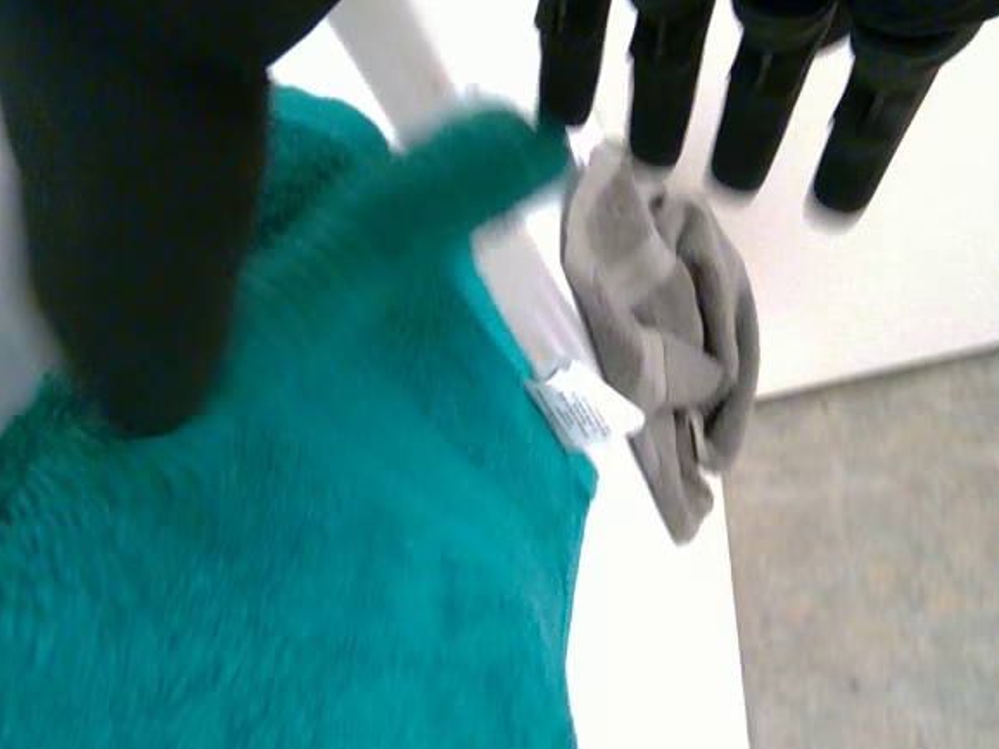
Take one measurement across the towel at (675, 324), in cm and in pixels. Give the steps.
Real size ~ 26.7 cm
Opposite edges: (606, 144), (729, 466)
Size in the image = sqrt((729 - 606)**2 + (466 - 144)**2) = 345 px
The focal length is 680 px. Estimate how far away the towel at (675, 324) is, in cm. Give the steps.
Distance from the camera = focal length * real size / size in the image = 680 * 26.7 / 345 = 52.6 cm
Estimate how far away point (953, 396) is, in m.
0.767
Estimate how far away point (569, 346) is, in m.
0.389
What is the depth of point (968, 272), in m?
0.722
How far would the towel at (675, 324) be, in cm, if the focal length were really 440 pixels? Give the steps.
Distance from the camera = focal length * real size / size in the image = 440 * 26.7 / 345 = 34.1 cm
